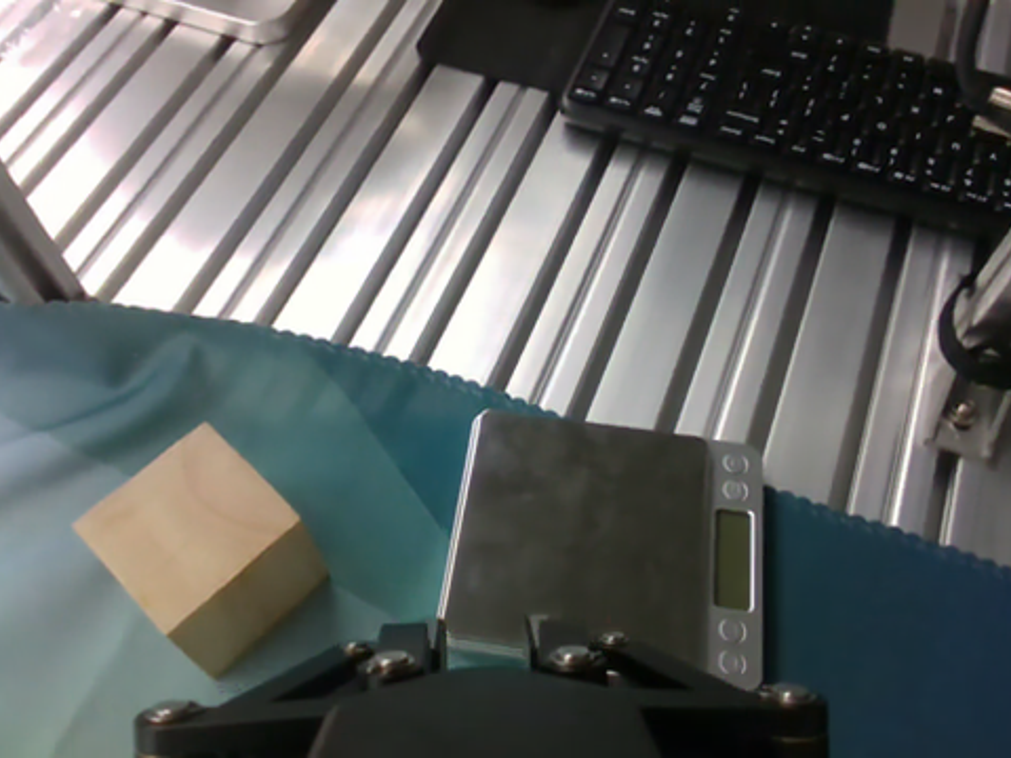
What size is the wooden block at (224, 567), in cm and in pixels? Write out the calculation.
Actual span ≈ 7.8 cm
Edges: (141, 471), (273, 624)
Span in pixels = √((273 - 141)² + (624 - 471)²) = 202 px
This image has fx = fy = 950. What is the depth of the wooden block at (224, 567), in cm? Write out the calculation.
Depth = focal length · actual span / span in pixels = 950 · 7.8 / 202 = 36.7 cm
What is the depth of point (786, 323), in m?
0.462
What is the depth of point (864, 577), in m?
0.391
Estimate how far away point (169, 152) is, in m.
0.524
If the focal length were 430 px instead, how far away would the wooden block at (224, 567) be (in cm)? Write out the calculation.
Depth = focal length · actual span / span in pixels = 430 · 7.8 / 202 = 16.6 cm
